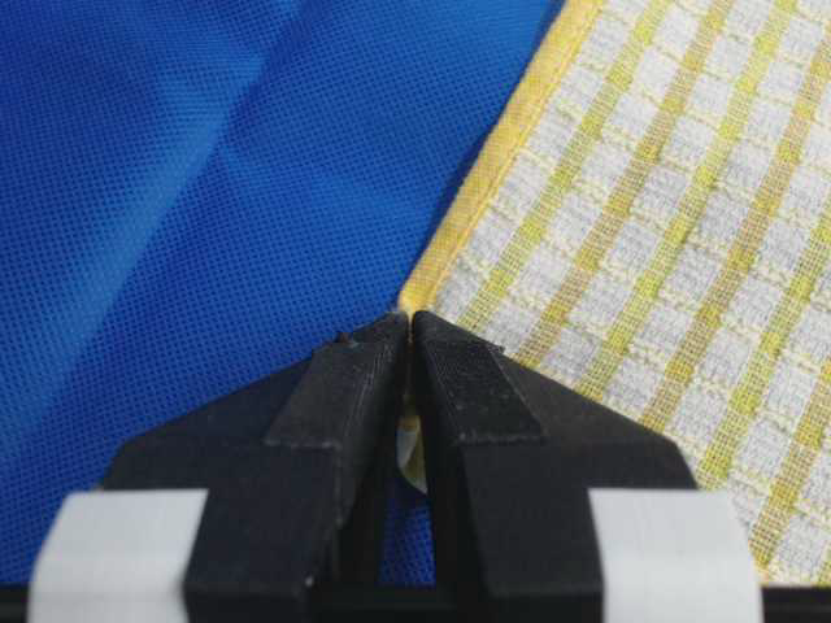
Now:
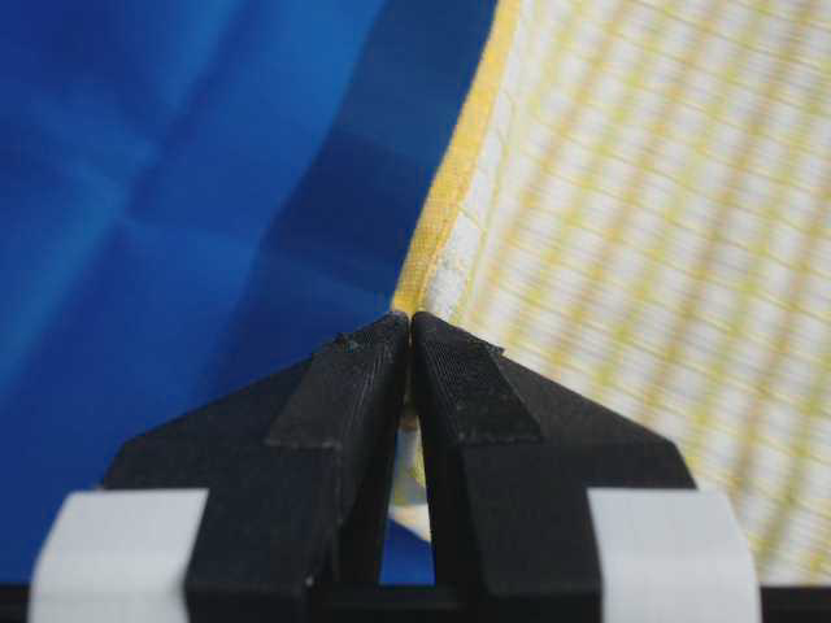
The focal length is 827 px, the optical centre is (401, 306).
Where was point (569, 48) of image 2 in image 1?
out of view
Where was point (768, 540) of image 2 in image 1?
out of view
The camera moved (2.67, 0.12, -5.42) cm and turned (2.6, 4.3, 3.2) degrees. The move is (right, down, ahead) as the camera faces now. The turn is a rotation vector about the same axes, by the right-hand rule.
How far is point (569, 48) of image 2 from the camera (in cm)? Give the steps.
In image 1: out of view, so can't triangulate
Depth by eye ≈ 24.5 cm
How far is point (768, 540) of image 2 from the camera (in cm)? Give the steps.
In image 1: out of view, so can't triangulate
Depth by eye ≈ 19.6 cm
